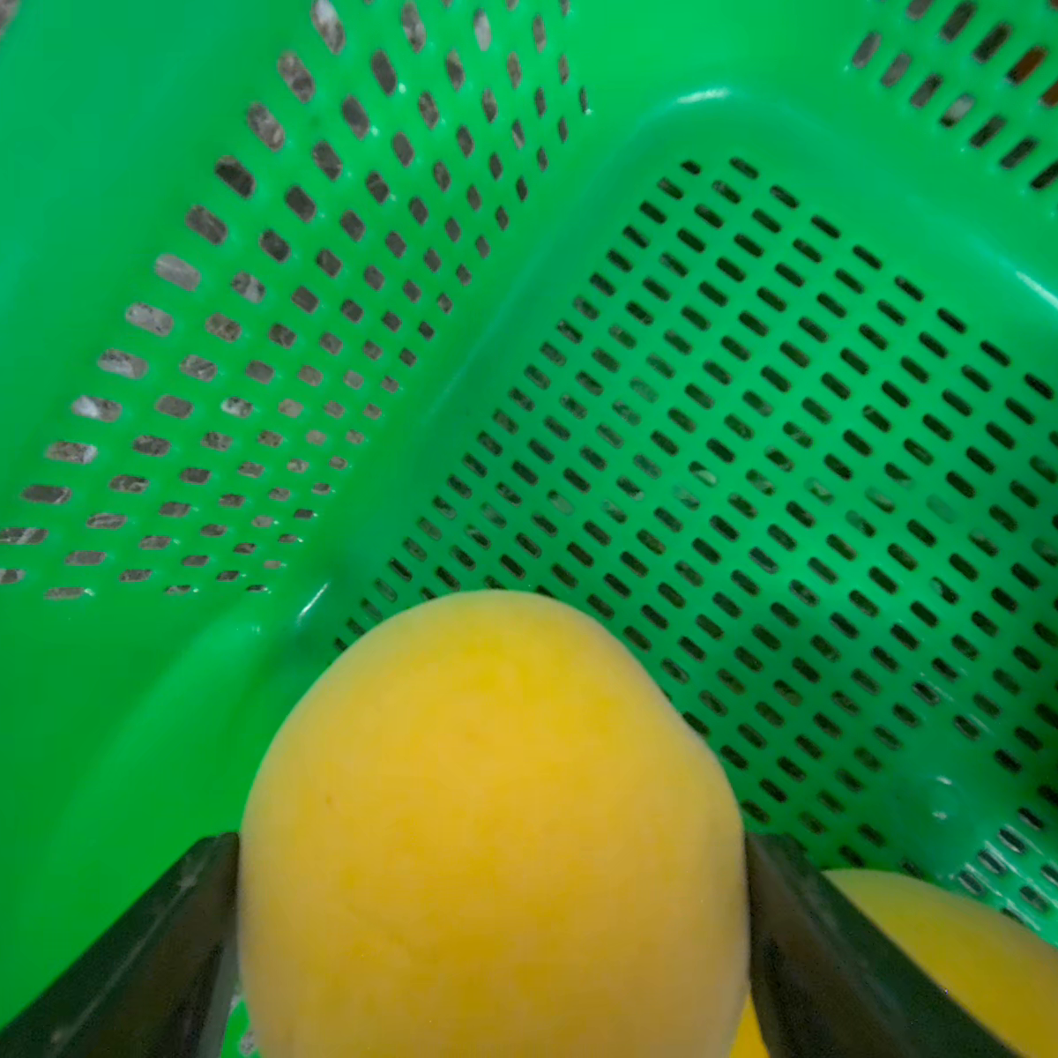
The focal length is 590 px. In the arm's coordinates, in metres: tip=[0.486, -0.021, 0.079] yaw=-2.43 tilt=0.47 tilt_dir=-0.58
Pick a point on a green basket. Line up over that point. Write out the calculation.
Green basket: pixel (808, 332)
Going straight down, the gripper lands at: (521, 728)
Offset right in the image ≈ 0.070 m
Offset up in the image ≈ 0.092 m
Image right, in the arm's axes = (cos(yaw), sin(yaw)) = (cos(-2.43), sin(-2.43)) = (-0.757, -0.653)
Image up, in the arm's axes = (-sin(yaw), cos(yaw)) = (0.653, -0.757)
Move = offset right * image right + offset up * image up = 0.070 * (-0.757, -0.653) + 0.092 * (0.653, -0.757) = (0.007, -0.115) m
Goal = tip + move = (0.486, -0.021) + (0.007, -0.115) = (0.493, -0.136) m
Length of the move = sqrt(0.007^2 + (-0.115)^2) = 0.115 m
Lined up already (within 0.02 m)? 0.115 >= 0.02, so no
